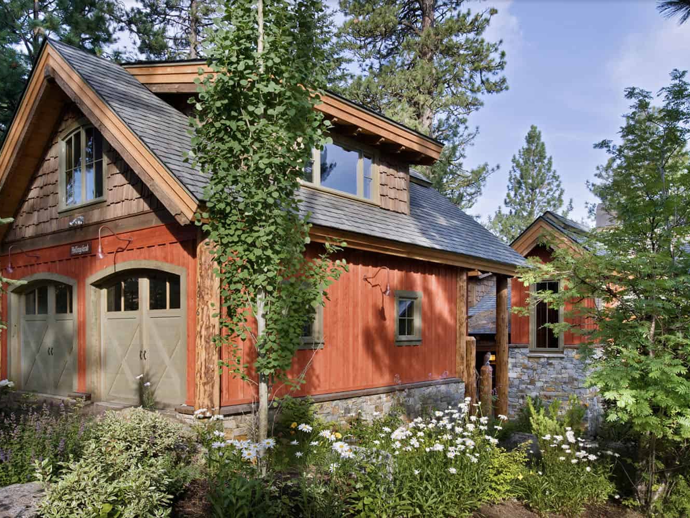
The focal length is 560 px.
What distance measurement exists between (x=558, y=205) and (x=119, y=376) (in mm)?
31753

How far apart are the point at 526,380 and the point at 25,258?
12041 millimetres

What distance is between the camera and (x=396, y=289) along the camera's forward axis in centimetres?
1065

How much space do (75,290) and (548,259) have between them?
1177cm

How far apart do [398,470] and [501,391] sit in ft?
26.8

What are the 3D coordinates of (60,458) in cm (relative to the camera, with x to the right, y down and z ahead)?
(-285, 199, 556)

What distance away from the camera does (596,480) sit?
6.52 meters

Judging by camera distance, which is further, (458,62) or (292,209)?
(458,62)

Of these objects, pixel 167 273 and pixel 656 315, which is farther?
pixel 167 273

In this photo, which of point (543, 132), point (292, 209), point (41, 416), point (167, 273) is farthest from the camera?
point (543, 132)

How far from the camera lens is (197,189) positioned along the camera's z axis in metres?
6.90

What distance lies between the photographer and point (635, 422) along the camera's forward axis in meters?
6.05

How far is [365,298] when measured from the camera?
32.6 feet

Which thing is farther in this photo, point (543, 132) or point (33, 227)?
point (543, 132)

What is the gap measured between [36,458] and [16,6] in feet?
57.7

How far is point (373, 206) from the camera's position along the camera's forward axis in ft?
36.8

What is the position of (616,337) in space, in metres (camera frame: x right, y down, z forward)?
(3.18, 0.93, 6.59)

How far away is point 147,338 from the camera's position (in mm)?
8383

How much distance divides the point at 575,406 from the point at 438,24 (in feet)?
60.8

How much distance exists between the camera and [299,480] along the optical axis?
4.80 metres

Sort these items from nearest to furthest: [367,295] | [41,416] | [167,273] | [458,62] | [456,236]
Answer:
[41,416] → [167,273] → [367,295] → [456,236] → [458,62]

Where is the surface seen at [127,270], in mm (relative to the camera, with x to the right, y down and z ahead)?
(-3400, 174, 8683)

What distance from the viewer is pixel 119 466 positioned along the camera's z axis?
4.39 meters
